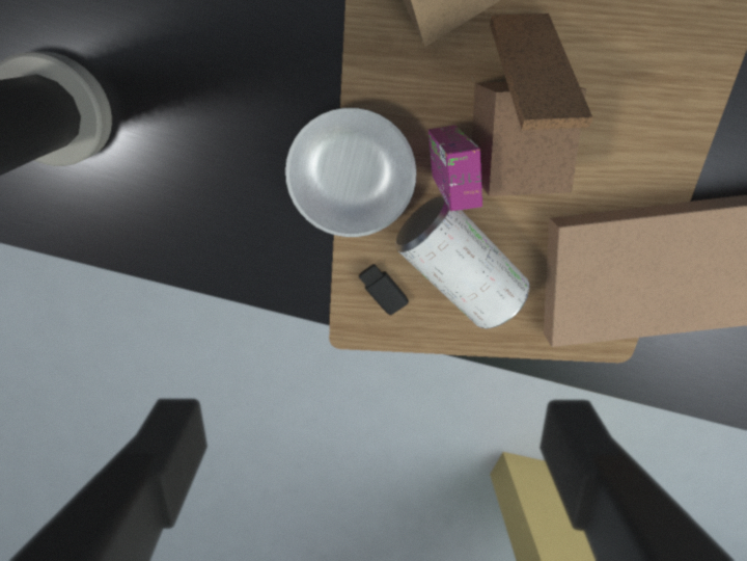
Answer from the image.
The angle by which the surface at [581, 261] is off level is 0 deg.
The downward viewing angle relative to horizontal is 63 deg.
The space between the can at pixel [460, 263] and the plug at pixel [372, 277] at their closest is 3.6 cm.
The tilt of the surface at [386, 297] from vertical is 90 deg.
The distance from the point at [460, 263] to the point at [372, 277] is 10.0 cm.
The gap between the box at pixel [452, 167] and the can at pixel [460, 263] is 1.1 cm.
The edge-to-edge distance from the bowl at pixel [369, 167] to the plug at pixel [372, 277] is 4.2 cm.
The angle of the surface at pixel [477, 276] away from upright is 79 deg.
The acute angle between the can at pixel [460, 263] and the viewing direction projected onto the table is 41 deg.
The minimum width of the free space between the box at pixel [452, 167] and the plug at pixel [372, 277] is 10.1 cm.
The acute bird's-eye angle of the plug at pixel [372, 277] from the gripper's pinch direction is 52 deg.
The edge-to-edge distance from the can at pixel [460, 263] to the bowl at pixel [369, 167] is 1.4 cm.
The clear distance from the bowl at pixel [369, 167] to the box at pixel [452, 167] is 1.7 cm.
